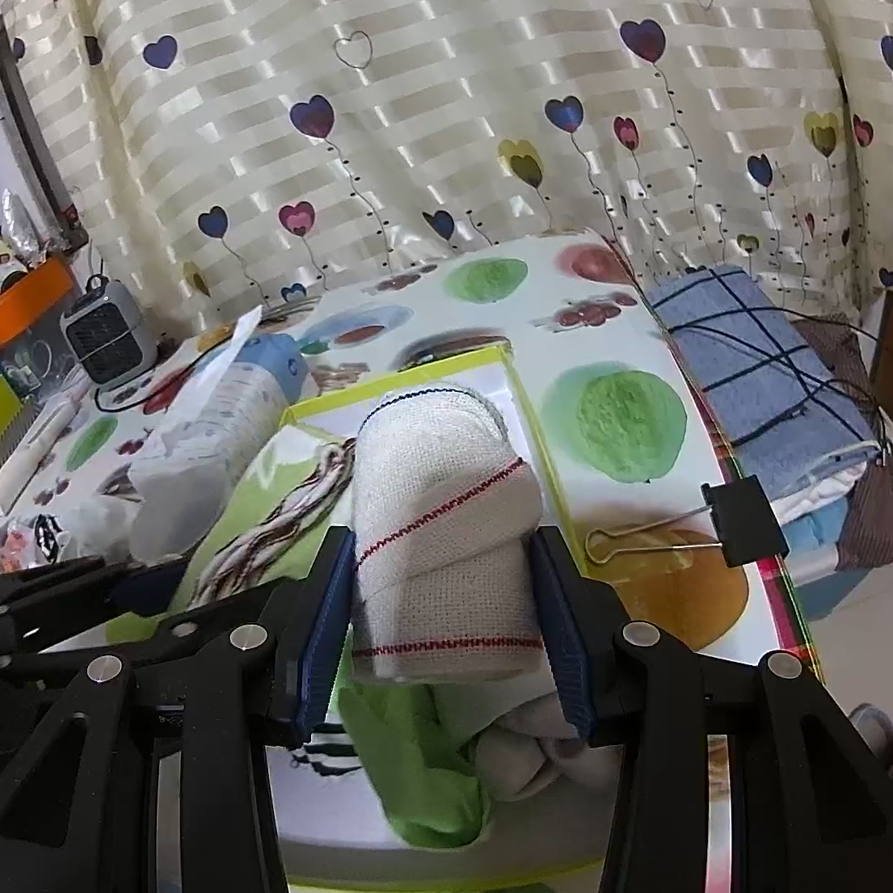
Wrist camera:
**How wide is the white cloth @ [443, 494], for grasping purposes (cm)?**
3.9 centimetres

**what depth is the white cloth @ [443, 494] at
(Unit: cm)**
11.0 centimetres

